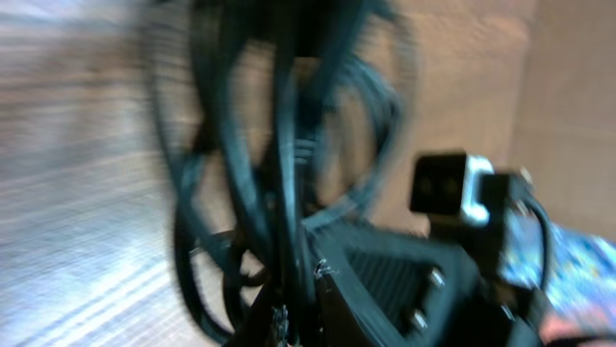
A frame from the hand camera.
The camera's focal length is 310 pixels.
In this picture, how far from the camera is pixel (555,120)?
667 mm
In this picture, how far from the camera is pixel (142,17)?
185 mm
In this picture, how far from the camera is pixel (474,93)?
532 mm
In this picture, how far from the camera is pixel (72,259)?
190 mm
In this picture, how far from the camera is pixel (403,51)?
369 mm
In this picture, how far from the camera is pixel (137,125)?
197 mm
